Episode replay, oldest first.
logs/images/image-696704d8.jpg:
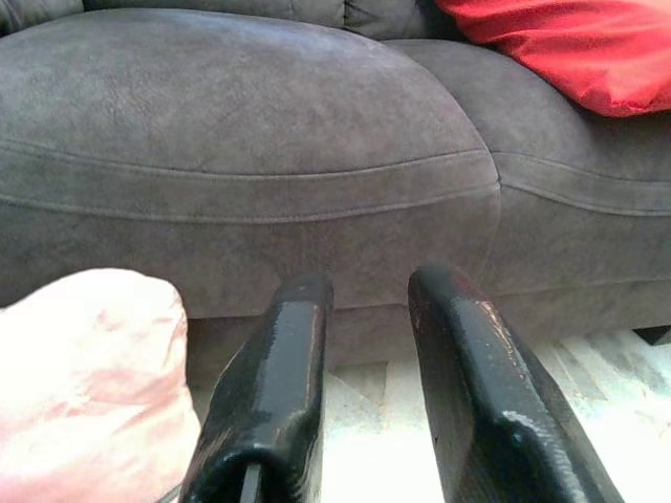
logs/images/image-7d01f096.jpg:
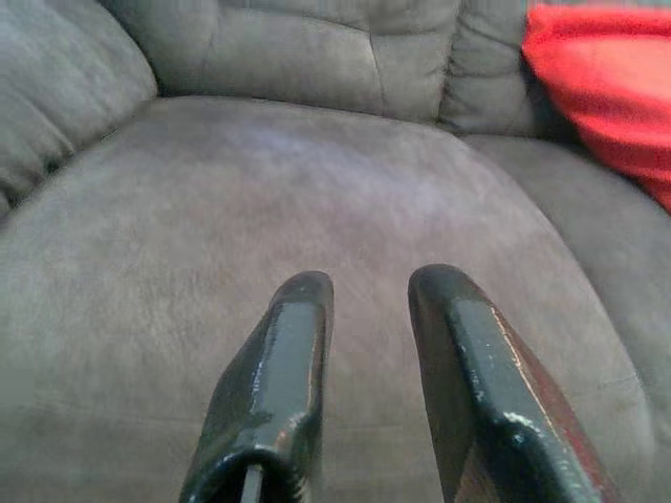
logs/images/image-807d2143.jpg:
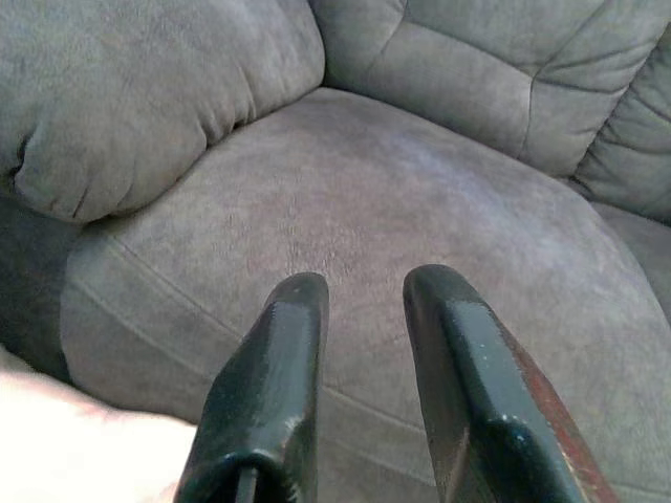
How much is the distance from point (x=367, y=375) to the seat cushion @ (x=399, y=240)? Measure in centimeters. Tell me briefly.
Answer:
11.1 cm
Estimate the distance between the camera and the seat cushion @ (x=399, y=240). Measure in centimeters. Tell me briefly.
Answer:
Close to 34.3 cm.
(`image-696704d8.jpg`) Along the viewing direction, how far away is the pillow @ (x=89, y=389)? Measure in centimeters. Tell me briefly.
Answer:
Close to 31.9 cm.
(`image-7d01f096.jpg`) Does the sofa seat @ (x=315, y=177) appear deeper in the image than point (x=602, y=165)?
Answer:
No.
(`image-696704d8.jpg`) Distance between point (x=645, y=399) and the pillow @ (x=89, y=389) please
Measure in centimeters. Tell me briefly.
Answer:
Just about 85.3 cm.
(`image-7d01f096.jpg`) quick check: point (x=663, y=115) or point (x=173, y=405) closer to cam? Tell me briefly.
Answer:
It's point (x=173, y=405).
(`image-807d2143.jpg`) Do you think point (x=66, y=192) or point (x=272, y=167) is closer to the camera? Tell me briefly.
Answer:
Pretty sure it's point (x=66, y=192).
